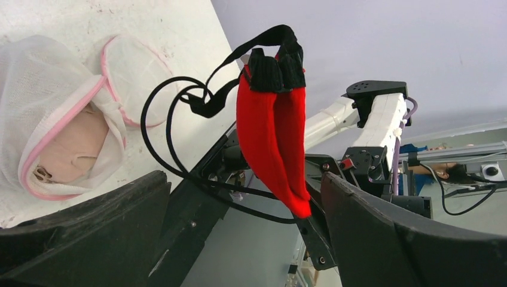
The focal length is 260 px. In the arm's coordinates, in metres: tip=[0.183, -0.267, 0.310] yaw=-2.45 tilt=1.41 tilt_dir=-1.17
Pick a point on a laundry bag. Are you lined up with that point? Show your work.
Laundry bag: pixel (58, 152)
Where the gripper would land if it went straight down: (24, 205)
Error right in the image ≈ 0.002 m
Error up in the image ≈ 0.058 m
Image right, in the arm's axes = (cos(yaw), sin(yaw)) = (cos(-2.45), sin(-2.45)) = (-0.770, -0.638)
Image up, in the arm's axes = (-sin(yaw), cos(yaw)) = (0.638, -0.770)
Move = error right × image right + error up × image up = 0.002 × (-0.770, -0.638) + 0.058 × (0.638, -0.770) = (0.035, -0.046) m
Goal = tip + move = (0.183, -0.267) + (0.035, -0.046) = (0.218, -0.313) m
Length of the move = √(0.035² + (-0.046)²) = 0.058 m
Lined up (within 0.02 m)? 0.058 ≥ 0.02, so no
